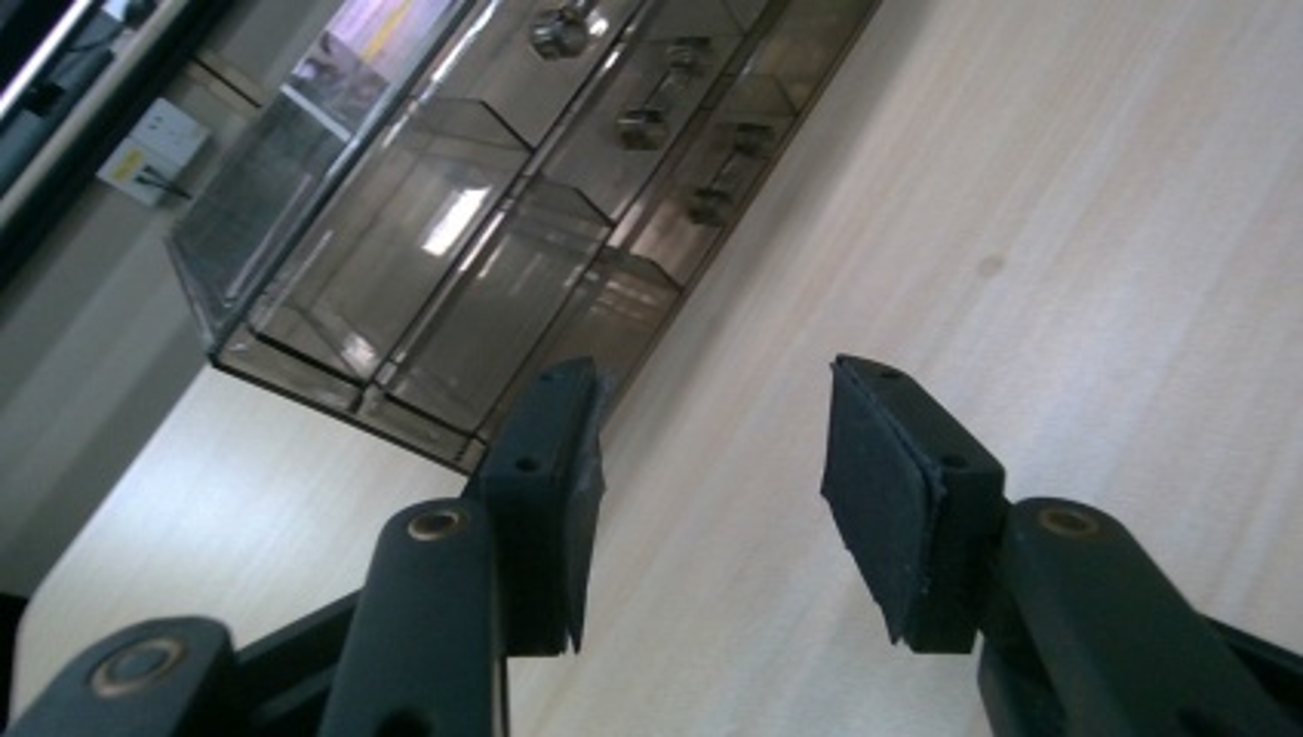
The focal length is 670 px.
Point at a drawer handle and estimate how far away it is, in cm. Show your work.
Position in the image: (548, 44)
Edges: (530, 30), (588, 30)
Span in the image = 588 - 530 = 58 px
Actual span: about 1.4 cm
Depth = focal length * actual span / span in the image = 670 * 1.4 / 58 = 16.2 cm
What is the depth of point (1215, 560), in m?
0.117
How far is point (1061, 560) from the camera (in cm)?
6.2
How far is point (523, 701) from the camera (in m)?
0.186
